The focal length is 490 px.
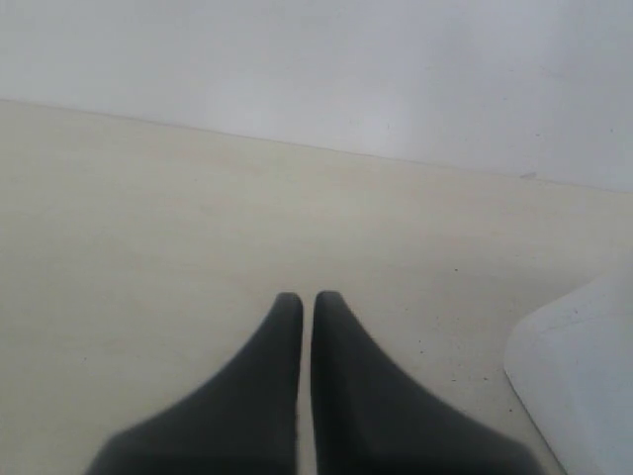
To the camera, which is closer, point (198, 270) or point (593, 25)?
point (198, 270)

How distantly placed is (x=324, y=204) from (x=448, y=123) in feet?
0.770

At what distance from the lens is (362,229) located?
0.523 metres

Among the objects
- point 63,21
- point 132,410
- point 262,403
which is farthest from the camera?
point 63,21

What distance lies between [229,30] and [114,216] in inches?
10.66

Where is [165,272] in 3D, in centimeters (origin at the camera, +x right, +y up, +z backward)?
(-12.6, -4.9, -41.4)

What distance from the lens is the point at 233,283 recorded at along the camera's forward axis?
416mm

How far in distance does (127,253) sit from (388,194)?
0.315m

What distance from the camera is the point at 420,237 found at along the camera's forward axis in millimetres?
528

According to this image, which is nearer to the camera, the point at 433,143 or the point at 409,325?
the point at 409,325

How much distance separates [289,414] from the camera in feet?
0.221

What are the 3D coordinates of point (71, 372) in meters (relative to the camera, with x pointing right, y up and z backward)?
(-0.158, -0.102, -0.320)

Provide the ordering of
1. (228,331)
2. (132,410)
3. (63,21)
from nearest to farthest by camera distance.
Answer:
(132,410), (228,331), (63,21)

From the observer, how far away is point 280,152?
2.125 feet

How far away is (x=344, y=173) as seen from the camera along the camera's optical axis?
630 mm

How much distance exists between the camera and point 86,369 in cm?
32.4

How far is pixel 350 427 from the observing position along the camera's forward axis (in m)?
0.061

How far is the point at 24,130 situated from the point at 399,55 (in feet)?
1.519

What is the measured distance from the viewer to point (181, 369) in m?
0.335

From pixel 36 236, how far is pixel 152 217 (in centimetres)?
9.9

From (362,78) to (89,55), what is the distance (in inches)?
13.42

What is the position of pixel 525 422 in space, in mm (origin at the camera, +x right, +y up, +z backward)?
(147, -144, -343)
